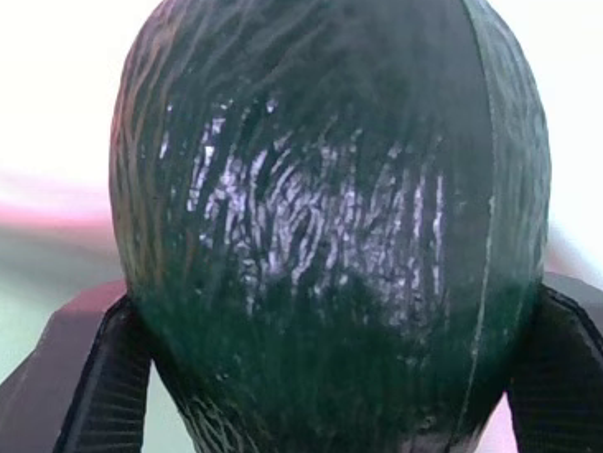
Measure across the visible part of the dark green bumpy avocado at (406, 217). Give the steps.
Real span ≈ 5.1 cm
Opposite edges: (143, 317), (549, 164)
Span in the image = √((549 − 143)² + (317 − 164)²) = 434 px
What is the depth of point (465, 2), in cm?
7.1
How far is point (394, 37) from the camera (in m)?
0.067
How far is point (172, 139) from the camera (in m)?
0.071
